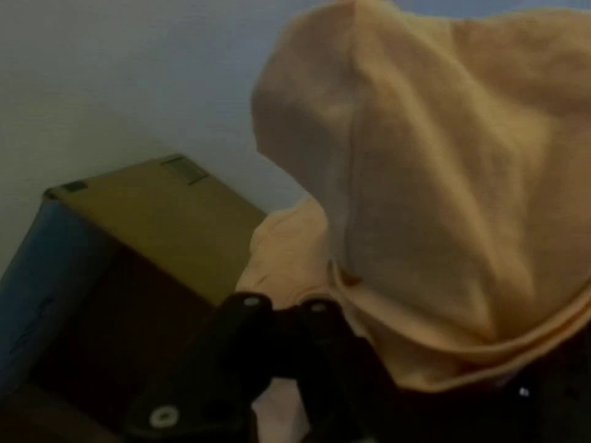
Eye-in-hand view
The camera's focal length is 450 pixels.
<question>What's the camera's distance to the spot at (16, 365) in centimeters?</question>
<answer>It's roughly 46.9 cm from the lens.</answer>
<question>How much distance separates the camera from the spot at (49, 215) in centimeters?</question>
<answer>Around 30.0 cm.</answer>
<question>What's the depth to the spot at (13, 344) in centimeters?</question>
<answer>41.4 cm or so.</answer>
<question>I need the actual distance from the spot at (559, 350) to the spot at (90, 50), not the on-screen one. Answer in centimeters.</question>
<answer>Around 57.5 cm, point to point.</answer>
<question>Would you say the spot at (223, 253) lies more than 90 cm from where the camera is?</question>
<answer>no</answer>
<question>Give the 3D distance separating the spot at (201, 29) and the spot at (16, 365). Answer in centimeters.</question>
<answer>About 41.2 cm.</answer>
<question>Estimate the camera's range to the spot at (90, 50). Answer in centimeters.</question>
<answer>Around 53.2 cm.</answer>
